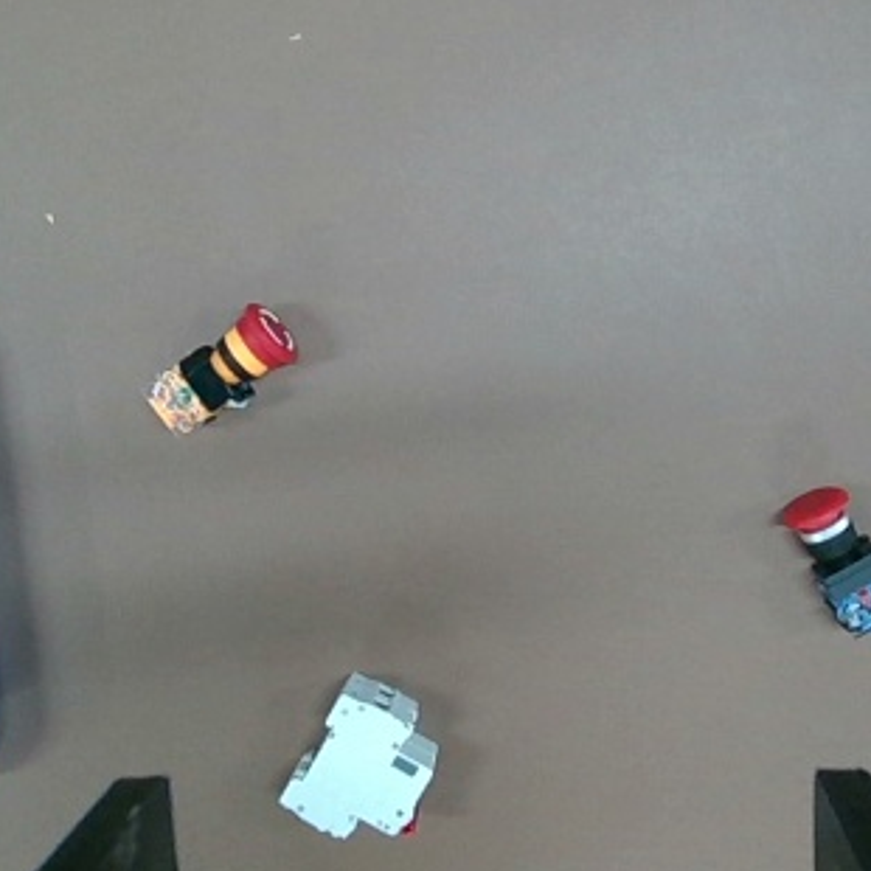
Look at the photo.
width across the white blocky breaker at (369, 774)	62 mm.
